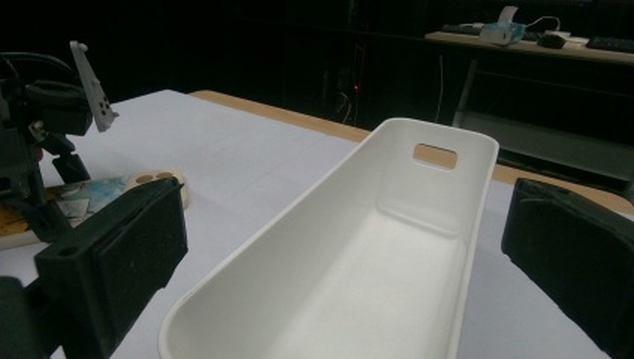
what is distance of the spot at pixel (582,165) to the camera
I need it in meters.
1.480 m

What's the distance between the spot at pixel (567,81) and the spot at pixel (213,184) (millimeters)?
1636 mm

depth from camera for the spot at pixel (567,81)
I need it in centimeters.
139.5 cm

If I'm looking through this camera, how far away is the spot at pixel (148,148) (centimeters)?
44.7 cm

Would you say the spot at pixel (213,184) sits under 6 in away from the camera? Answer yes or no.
no

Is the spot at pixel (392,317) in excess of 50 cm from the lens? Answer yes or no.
no

